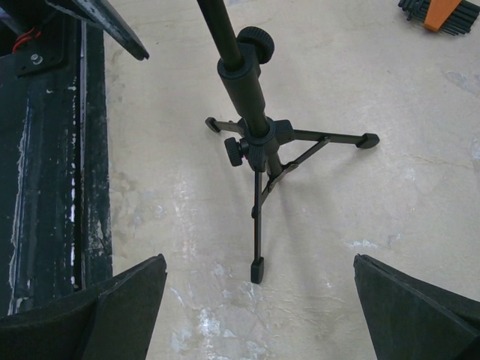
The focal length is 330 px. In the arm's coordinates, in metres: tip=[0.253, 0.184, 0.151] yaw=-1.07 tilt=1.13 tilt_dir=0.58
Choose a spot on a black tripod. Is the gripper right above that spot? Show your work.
Black tripod: at (246, 50)
Spot straight below the gripper: (289, 288)
Error right in the image ≈ -0.002 m
Error up in the image ≈ 0.104 m
Image right, in the arm's axes = (cos(yaw), sin(yaw)) = (cos(-1.07), sin(-1.07)) = (0.480, -0.877)
Image up, in the arm's axes = (-sin(yaw), cos(yaw)) = (0.877, 0.480)
Move = error right × image right + error up × image up = -0.002 × (0.480, -0.877) + 0.104 × (0.877, 0.480) = (0.090, 0.052) m
New position = tip + move = (0.253, 0.184) + (0.090, 0.052) = (0.343, 0.236) m
Length of the move = √(0.090² + 0.052²) = 0.104 m
Lined up (within 0.02 m)? 0.104 ≥ 0.02, so no
